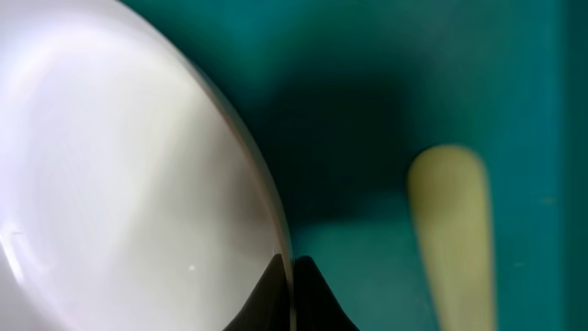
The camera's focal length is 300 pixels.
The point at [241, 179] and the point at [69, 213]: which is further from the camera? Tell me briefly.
The point at [69, 213] is the more distant one.

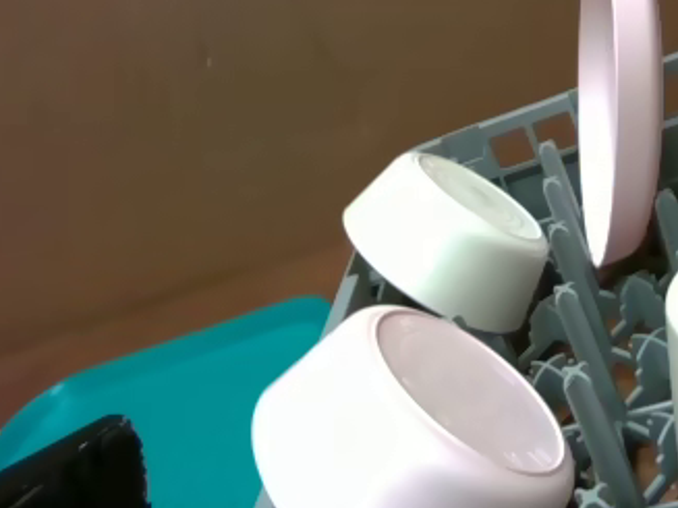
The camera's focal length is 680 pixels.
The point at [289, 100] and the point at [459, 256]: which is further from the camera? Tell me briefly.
The point at [289, 100] is the more distant one.

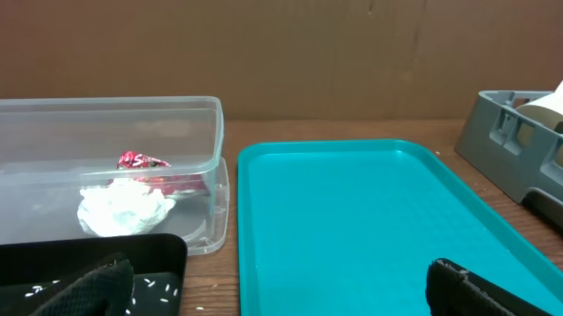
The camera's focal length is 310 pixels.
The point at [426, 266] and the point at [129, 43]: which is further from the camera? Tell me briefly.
The point at [129, 43] is the more distant one.

